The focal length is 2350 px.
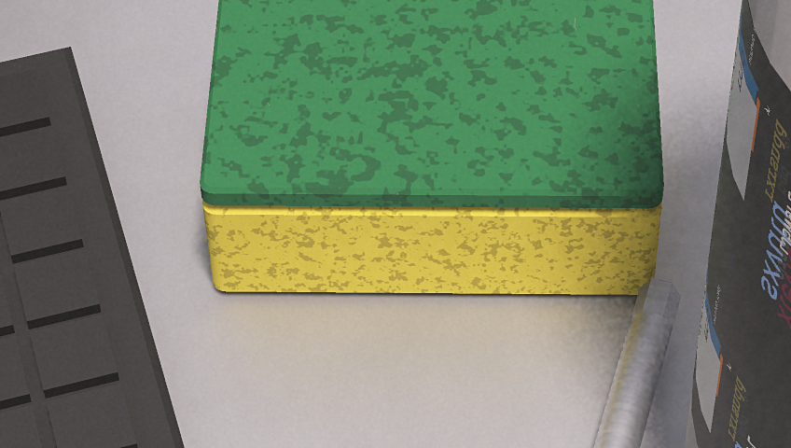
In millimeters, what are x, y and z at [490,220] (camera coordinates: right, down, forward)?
(20, -1, 507)

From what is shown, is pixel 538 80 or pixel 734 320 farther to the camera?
pixel 538 80

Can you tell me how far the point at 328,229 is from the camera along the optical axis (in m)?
0.511

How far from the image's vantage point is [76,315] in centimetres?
51.0

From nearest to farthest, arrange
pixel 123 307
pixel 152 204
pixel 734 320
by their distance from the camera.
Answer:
pixel 734 320, pixel 123 307, pixel 152 204

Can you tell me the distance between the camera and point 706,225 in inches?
21.30

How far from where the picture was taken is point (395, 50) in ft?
1.729

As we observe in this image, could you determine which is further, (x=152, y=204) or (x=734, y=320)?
(x=152, y=204)

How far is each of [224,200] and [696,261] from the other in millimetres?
110

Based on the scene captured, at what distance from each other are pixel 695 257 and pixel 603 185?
45 millimetres

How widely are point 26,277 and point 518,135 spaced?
0.112 metres

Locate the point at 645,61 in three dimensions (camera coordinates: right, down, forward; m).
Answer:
(0.056, -0.036, 0.523)

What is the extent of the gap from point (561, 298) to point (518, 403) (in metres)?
0.031

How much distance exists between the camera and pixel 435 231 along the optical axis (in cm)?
51.1

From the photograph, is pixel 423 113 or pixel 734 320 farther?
pixel 423 113

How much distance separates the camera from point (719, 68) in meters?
0.572

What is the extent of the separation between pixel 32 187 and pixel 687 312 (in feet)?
0.493

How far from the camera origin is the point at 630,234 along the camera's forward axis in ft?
1.672

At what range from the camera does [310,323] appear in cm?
52.6

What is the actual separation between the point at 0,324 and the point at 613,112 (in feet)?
0.461

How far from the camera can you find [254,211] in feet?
1.666

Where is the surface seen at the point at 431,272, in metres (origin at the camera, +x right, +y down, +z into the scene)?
(0.008, 0.011, 0.522)

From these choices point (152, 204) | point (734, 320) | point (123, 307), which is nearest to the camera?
point (734, 320)
